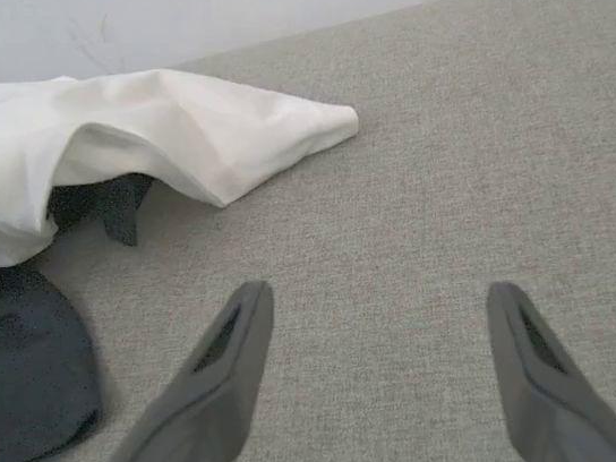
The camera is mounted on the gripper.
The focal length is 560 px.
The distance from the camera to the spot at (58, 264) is twelve inches.
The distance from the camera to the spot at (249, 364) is four inches.
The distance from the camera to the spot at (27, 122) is ten inches.
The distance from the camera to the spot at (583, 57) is eleven inches.
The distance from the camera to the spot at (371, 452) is seven inches.
